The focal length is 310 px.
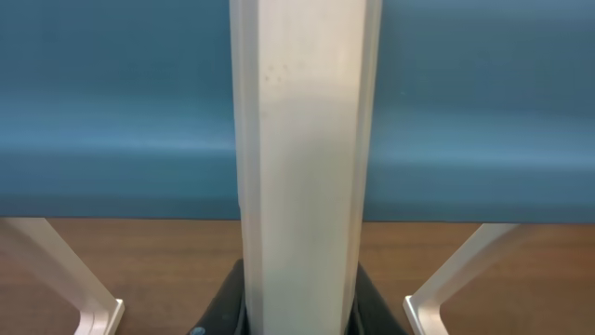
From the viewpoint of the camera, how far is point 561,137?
0.09 meters

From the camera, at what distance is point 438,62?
0.253 feet

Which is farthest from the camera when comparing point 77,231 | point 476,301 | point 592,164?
point 77,231

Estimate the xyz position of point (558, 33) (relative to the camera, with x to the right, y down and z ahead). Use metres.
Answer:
(0.067, -0.034, 0.077)

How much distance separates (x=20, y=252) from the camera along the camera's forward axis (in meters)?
0.17

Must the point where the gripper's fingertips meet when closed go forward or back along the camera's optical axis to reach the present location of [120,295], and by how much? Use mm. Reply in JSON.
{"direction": "forward", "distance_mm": 194}

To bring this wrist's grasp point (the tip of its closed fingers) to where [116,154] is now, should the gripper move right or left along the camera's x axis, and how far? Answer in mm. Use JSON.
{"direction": "left", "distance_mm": 47}

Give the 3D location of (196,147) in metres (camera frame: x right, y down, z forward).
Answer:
(-0.026, -0.006, 0.079)

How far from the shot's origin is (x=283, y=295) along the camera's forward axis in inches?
2.46

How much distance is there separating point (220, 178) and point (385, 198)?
0.153 feet

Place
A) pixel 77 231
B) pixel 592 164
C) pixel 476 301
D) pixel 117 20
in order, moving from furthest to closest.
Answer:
pixel 77 231 > pixel 476 301 > pixel 592 164 > pixel 117 20

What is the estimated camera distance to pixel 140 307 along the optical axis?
284 mm

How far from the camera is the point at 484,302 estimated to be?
316 millimetres

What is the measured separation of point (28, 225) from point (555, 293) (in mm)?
475

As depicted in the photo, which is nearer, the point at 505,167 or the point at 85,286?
the point at 505,167

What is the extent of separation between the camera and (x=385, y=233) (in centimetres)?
39.4

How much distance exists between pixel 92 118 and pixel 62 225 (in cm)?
37.5

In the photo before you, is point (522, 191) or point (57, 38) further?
point (522, 191)

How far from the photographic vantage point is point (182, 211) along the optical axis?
8.4 centimetres

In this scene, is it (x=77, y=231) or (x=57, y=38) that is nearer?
(x=57, y=38)

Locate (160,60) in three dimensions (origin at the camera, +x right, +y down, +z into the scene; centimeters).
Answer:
(-3.3, -2.6, 7.3)

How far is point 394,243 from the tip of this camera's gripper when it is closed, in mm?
313

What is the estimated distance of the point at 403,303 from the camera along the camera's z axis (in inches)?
12.09

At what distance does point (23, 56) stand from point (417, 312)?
310 millimetres

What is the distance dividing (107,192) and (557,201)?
0.13 meters

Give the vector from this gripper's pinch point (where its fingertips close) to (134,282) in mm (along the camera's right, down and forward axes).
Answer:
(-163, 83, 207)

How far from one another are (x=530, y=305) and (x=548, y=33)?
1.147 feet
